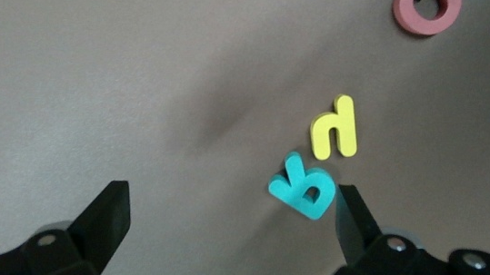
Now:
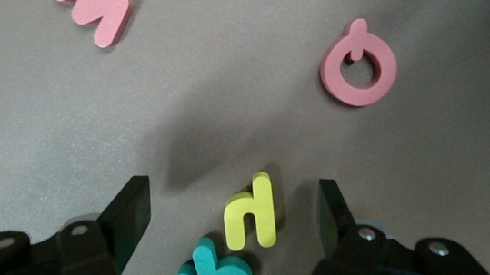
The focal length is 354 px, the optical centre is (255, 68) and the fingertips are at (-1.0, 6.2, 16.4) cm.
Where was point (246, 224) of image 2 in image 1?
[331, 136]
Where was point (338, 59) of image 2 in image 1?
out of view
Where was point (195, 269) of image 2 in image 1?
[288, 175]
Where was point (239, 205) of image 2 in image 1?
[325, 121]
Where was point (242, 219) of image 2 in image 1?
[327, 132]
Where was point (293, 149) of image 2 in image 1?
[370, 74]
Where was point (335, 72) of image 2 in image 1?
[409, 6]
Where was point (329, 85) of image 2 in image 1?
[403, 18]
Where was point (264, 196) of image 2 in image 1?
[346, 113]
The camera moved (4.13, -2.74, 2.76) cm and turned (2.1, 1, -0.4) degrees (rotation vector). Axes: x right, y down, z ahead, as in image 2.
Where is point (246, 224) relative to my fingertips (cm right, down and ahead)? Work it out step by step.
Match in image 1: (331, 136)
Lens distortion: small
With the camera's turn undone = (331, 136) rotated by (-2.1, -1, 0.4) degrees = (325, 150)
Parallax in x = 325 - 246 = 79 px
Pixels from centre = 325 - 255 = 70 px
Depth = (focal length * move right - pixels from centre * move ahead) / parallax = (354 * 4.13 - 70 * 2.76) / 79 = (1462.02 - 193.2) / 79 = 1268.82 / 79 = 16.1 cm
Right of the camera = (x - centre x) * depth / focal length = (246 - 255) * 16.1 / 354 = -0.4 cm
Down from the camera = (y - centre y) * depth / focal length = (224 - 68) * 16.1 / 354 = 7.1 cm
Offset = (right, down, depth) - fingertips = (-0.4, 7.1, 16.1) - (-1.0, 6.2, 16.4) = (0.6, 0.9, -0.3) cm
Would closing now pinch that exact spot? yes
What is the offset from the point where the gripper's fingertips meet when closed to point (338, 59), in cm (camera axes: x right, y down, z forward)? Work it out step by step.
Match in image 1: out of view, so can't triangulate
Depth ≈ 15.7 cm
Right of the camera = (x - centre x) * depth / focal length = (338 - 255) * 15.7 / 354 = 3.7 cm
Down from the camera = (y - centre y) * depth / focal length = (59 - 68) * 15.7 / 354 = -0.4 cm
Offset = (right, down, depth) - fingertips = (3.7, -0.4, 15.7) - (-1.0, 6.2, 16.4) = (4.7, -6.6, -0.7) cm
Would closing now pinch that exact spot? no
